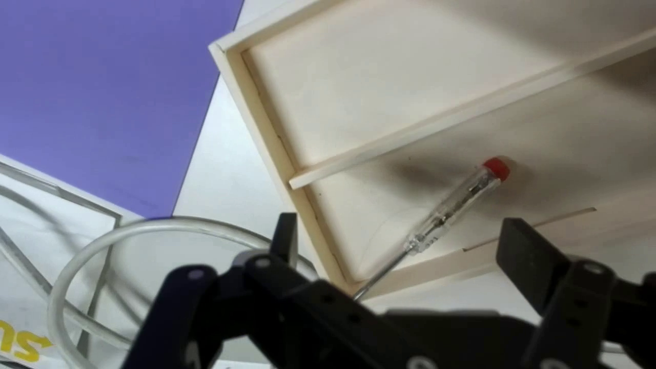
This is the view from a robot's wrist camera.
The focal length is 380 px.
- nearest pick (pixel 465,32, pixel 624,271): pixel 465,32
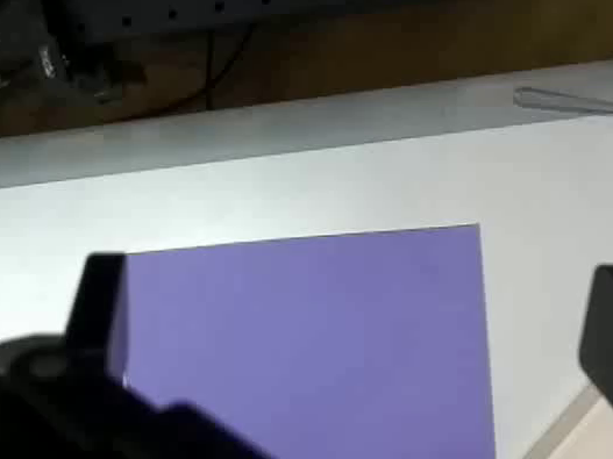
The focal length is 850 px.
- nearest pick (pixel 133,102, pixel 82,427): pixel 82,427
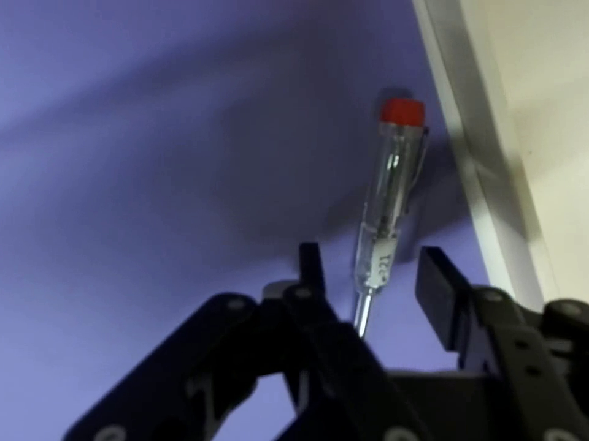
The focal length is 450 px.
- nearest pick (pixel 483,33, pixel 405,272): pixel 483,33
